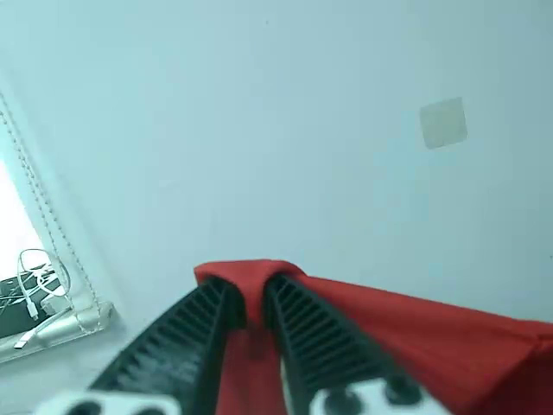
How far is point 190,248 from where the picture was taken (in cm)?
58.2

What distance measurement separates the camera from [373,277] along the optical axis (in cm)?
58.4

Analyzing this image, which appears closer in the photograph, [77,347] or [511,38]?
[511,38]

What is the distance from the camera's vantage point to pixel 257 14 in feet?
1.617

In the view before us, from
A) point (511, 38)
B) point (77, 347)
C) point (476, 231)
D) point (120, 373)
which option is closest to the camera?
point (120, 373)

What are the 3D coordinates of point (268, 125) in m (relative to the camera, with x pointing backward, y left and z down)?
(-0.532, 0.009, -0.113)

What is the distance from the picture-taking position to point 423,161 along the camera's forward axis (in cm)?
54.0

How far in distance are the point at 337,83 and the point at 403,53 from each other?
0.297 ft

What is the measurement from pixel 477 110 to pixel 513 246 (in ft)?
0.670

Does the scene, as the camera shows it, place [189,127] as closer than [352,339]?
No

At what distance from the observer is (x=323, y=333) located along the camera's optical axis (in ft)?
0.320

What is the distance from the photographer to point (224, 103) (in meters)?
0.525

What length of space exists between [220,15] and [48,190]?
1.127 feet

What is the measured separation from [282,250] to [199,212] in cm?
13.3

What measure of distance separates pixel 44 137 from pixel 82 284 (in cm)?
22.2

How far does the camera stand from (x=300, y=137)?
536mm

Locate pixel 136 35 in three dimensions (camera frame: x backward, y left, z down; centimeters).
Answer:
(-49.8, 17.7, -22.0)

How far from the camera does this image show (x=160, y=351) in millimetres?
90

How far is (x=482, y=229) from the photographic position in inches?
22.09

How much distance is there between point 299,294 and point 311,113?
0.441 m

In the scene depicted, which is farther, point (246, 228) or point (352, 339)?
point (246, 228)

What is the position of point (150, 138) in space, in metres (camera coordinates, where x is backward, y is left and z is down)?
(-0.543, 0.173, -0.097)

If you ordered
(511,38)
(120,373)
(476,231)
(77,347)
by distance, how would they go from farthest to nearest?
(77,347), (476,231), (511,38), (120,373)
